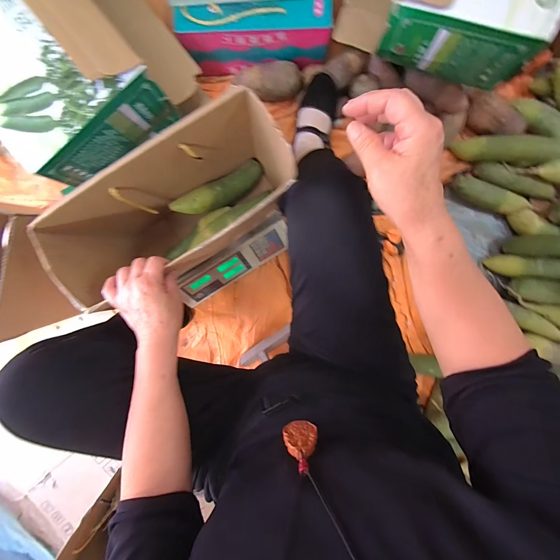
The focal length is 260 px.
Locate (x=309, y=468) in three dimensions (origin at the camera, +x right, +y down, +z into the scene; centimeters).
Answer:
(2.4, 16.5, 23.7)

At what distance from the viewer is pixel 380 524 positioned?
0.188 meters

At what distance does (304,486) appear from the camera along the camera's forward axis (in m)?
0.223

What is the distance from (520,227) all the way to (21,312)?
3.941 feet

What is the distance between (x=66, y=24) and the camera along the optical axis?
388 millimetres

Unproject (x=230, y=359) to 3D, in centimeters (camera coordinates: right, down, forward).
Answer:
(-14.7, 22.8, 76.1)

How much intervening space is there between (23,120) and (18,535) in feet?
3.838

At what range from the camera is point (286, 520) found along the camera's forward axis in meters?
0.203

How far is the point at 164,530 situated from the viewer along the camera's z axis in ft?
0.856

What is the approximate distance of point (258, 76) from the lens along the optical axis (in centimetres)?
62.3

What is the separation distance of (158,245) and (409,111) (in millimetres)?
537

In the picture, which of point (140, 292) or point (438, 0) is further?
point (438, 0)

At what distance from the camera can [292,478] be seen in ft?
0.769

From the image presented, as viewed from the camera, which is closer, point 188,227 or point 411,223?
point 411,223

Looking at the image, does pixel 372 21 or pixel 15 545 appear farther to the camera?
pixel 15 545

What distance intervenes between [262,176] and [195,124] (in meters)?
0.247

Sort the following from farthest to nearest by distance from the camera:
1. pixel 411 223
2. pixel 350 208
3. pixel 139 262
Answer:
pixel 139 262, pixel 350 208, pixel 411 223

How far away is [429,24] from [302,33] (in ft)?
0.858

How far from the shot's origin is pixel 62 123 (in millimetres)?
420

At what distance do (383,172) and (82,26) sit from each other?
536 mm

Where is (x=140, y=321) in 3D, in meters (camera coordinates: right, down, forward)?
(-0.182, 0.053, 0.335)

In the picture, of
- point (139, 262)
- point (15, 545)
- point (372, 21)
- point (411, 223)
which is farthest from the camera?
point (15, 545)

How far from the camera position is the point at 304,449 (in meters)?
0.255
